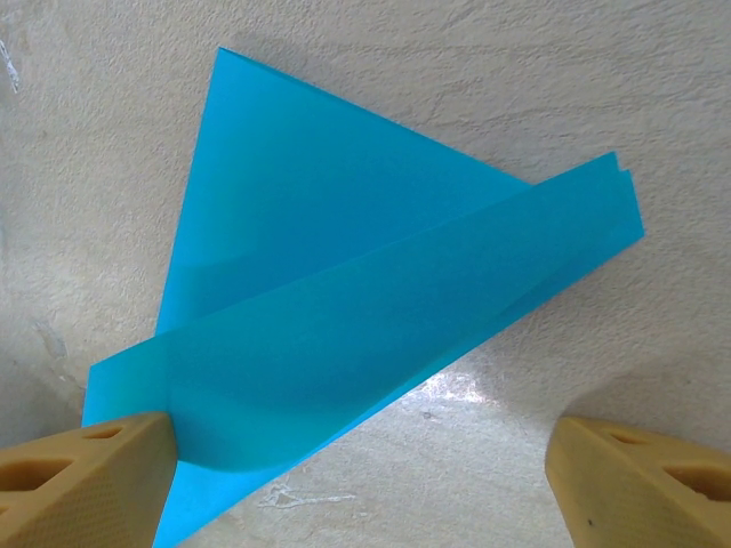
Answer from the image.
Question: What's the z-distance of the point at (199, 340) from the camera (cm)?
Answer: The depth is 9.3cm.

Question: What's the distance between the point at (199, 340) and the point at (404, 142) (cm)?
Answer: About 5.7cm.

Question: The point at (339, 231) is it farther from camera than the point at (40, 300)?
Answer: No

